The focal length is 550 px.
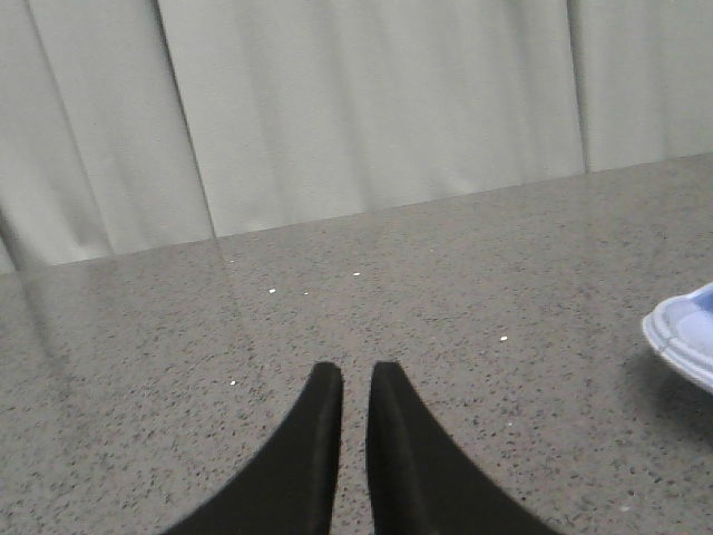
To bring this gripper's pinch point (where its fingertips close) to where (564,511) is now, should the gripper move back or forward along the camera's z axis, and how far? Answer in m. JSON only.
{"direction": "forward", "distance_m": 0.091}

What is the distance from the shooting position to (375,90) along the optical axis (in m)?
0.623

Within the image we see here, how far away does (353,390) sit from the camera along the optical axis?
0.999ft

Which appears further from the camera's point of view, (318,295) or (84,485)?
(318,295)

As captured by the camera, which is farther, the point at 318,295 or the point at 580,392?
the point at 318,295

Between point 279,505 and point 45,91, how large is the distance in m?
0.633

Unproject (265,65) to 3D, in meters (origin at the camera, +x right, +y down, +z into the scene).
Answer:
(-0.096, -0.188, 0.576)

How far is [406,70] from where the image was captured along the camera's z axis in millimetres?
613

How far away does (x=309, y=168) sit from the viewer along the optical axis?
0.622 m

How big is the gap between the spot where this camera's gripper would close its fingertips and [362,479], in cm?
14.2

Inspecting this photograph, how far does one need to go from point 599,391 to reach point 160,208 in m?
0.506

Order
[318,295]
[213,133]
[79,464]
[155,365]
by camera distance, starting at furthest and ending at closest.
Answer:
[213,133] → [318,295] → [155,365] → [79,464]

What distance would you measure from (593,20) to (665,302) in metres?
0.429

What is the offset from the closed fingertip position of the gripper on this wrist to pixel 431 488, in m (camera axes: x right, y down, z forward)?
(0.010, -0.002, -0.045)

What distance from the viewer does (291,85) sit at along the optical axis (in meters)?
0.589

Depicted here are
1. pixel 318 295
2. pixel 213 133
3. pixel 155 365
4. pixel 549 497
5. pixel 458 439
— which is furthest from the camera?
pixel 213 133

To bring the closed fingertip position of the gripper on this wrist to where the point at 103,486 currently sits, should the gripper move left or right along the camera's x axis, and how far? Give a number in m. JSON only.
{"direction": "left", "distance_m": 0.122}

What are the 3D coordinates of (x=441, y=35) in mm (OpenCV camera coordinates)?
(90, -225, 592)

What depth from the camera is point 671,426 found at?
0.239m

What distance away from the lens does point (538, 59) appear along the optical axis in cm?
60.1

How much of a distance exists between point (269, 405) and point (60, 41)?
1.501 ft

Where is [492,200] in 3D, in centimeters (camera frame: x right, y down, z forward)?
(14.7, -4.9, 59.5)

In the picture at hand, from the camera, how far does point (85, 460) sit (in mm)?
288

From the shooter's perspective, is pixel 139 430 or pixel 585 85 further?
pixel 585 85

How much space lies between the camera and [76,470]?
0.281 meters

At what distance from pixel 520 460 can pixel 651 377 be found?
0.290ft

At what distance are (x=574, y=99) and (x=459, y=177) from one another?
0.149 m
